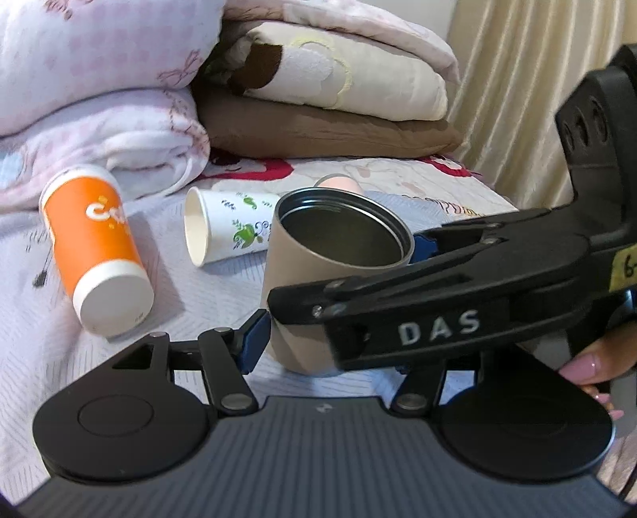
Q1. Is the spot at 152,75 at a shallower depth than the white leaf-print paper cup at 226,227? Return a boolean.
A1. False

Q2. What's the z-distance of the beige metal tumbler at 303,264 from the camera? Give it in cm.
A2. 12.8 centimeters

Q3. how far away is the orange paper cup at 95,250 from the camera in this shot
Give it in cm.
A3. 15.3 centimeters

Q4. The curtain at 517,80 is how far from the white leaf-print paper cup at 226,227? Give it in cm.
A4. 115.7 centimeters

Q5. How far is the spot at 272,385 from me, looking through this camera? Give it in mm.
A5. 177 millimeters

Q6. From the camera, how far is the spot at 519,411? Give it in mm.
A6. 49 millimeters

